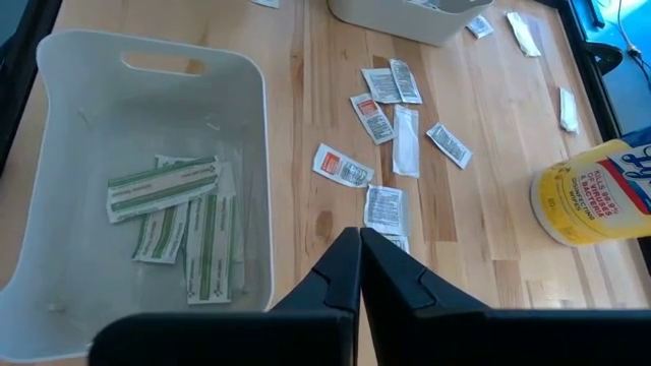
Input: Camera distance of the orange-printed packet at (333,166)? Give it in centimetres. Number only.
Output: 33.6
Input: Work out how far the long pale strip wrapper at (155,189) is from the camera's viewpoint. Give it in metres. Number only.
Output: 0.261
